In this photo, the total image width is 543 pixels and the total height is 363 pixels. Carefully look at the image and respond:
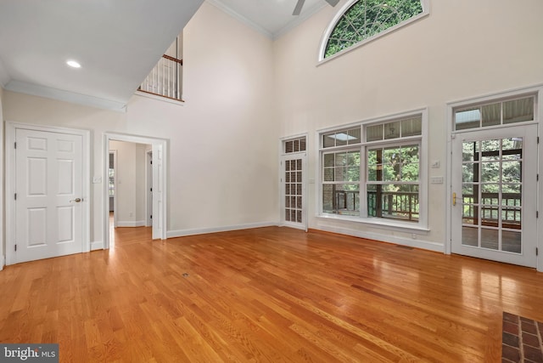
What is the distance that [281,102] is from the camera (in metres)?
6.73

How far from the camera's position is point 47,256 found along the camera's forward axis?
3783mm

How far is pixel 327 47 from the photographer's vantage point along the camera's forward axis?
5754mm

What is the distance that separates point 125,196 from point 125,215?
20.2 inches

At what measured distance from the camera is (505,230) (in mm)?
3416

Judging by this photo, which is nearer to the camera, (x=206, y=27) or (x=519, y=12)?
(x=519, y=12)

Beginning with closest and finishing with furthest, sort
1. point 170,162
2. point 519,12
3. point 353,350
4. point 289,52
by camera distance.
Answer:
point 353,350 < point 519,12 < point 170,162 < point 289,52

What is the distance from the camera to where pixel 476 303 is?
232 cm

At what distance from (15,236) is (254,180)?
14.6 ft

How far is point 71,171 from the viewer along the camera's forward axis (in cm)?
402

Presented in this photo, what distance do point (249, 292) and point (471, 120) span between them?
416 centimetres

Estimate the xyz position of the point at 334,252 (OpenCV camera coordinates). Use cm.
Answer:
(107, 119, 405)

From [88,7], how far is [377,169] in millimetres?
4843

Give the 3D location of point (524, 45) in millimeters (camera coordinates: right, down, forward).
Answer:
(3460, -1855, 3277)

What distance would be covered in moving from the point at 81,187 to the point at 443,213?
6.10 metres

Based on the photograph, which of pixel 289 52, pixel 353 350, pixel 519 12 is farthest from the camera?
pixel 289 52

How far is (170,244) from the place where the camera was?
4613 millimetres

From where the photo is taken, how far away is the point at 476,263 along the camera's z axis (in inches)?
134

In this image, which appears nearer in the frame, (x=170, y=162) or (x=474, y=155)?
(x=474, y=155)

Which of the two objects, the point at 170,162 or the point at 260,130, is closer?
the point at 170,162

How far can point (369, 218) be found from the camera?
16.4 ft

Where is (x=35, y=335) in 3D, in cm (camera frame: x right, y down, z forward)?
(-180, 117, 183)

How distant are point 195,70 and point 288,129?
2.68 m
